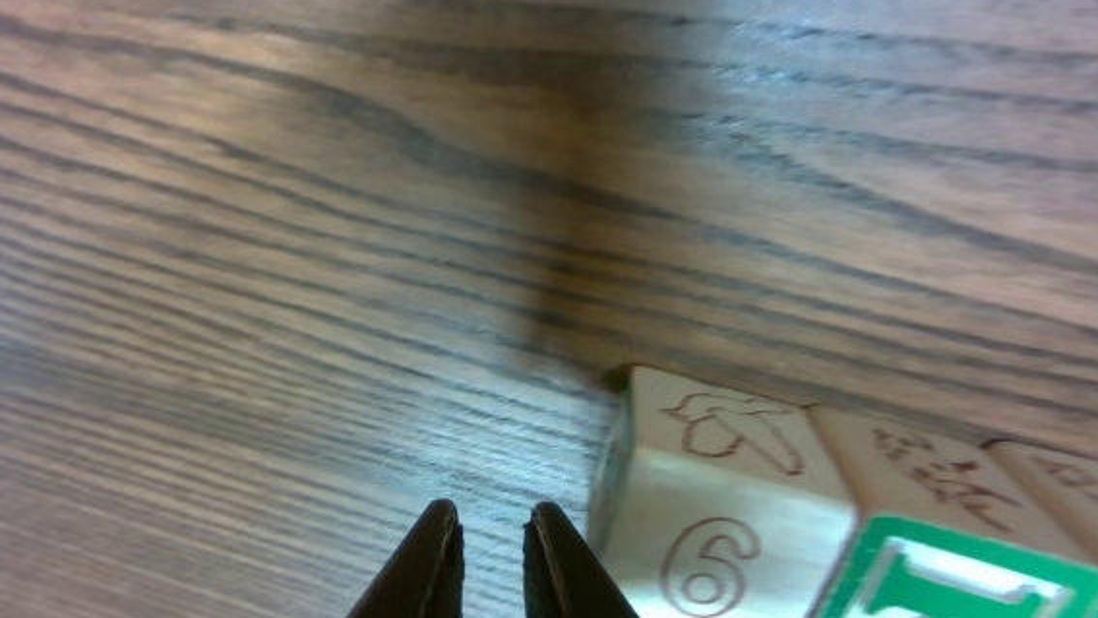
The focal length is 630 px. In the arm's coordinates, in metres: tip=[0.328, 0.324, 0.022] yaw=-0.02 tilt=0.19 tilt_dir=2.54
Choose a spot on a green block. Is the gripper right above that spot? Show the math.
Green block: pixel (945, 591)
Spot straight below the gripper: (513, 439)
Offset right in the picture ≈ 0.062 m
Offset up in the picture ≈ 0.002 m
Picture right, in the arm's axes = (cos(yaw), sin(yaw)) = (cos(-0.02), sin(-0.02)) = (1.000, -0.020)
Picture up, in the arm's axes = (-sin(yaw), cos(yaw)) = (0.020, 1.000)
Move = offset right × picture right + offset up × picture up = 0.062 × (1.000, -0.020) + 0.002 × (0.020, 1.000) = (0.062, 0.001) m
Goal = tip + move = (0.328, 0.324) + (0.062, 0.001) = (0.390, 0.325) m
Distance to move = √(0.062² + 0.001²) = 0.062 m
Lined up (within 0.02 m)? 0.062 ≥ 0.02, so no
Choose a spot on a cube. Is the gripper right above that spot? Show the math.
Cube: pixel (721, 504)
Spot straight below the gripper: (513, 439)
Offset right in the picture ≈ 0.033 m
Offset up in the picture ≈ 0.012 m (measured in the arm's xy plane; from this camera angle, the point appears below the landing spot)
Picture right, in the arm's axes = (cos(yaw), sin(yaw)) = (cos(-0.02), sin(-0.02)) = (1.000, -0.020)
Picture up, in the arm's axes = (-sin(yaw), cos(yaw)) = (0.020, 1.000)
Move = offset right × picture right + offset up × picture up = 0.033 × (1.000, -0.020) + 0.012 × (0.020, 1.000) = (0.033, 0.011) m
Goal = tip + move = (0.328, 0.324) + (0.033, 0.011) = (0.361, 0.335) m
Distance to move = √(0.033² + 0.011²) = 0.035 m
Lined up (within 0.02 m)? 0.035 ≥ 0.02, so no
